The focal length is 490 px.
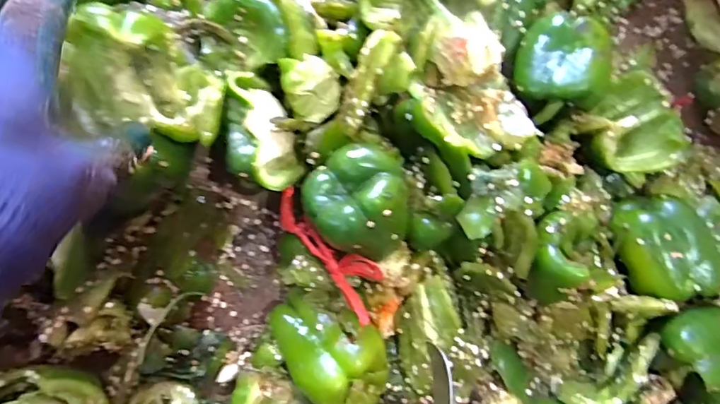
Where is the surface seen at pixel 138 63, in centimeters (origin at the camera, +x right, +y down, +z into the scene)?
(-13.6, -8.6, 30.3)

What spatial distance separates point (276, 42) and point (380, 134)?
104 mm

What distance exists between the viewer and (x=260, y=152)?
30.8 centimetres

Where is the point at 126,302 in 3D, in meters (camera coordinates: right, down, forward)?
(-0.172, 0.074, 0.361)

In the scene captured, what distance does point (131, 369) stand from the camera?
35.0 centimetres

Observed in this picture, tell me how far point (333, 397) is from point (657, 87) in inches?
13.83

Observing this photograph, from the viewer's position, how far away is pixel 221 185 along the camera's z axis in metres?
0.386

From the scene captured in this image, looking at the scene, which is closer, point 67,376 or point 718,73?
point 67,376

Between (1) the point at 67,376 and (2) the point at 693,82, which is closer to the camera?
(1) the point at 67,376

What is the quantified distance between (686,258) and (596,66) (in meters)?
0.162

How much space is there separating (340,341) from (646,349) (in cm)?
24.2

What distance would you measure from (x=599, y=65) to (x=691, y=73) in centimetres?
16.1

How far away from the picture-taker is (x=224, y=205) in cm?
38.0

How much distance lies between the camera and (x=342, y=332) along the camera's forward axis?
0.342m

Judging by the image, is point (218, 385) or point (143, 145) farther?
point (218, 385)

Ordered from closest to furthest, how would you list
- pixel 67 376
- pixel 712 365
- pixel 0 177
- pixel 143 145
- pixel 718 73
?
pixel 0 177 → pixel 143 145 → pixel 67 376 → pixel 712 365 → pixel 718 73

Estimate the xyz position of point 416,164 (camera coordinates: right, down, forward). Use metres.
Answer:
(0.042, -0.028, 0.366)

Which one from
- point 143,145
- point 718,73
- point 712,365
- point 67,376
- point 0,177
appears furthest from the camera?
point 718,73

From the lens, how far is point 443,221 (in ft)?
1.169

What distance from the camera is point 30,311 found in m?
0.337

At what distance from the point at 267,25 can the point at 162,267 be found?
19.1cm

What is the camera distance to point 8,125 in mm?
199

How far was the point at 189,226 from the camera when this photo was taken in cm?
37.1
